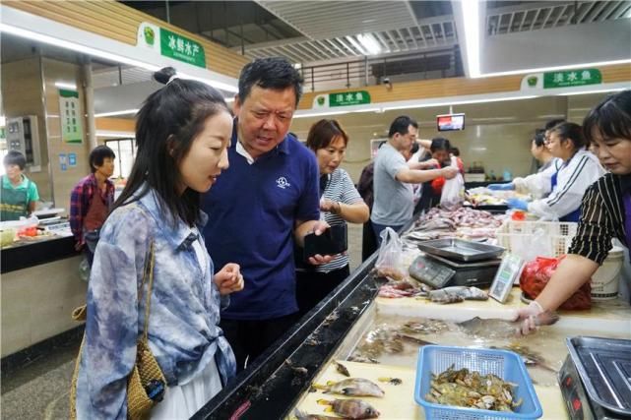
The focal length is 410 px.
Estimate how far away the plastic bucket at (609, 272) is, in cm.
188.5
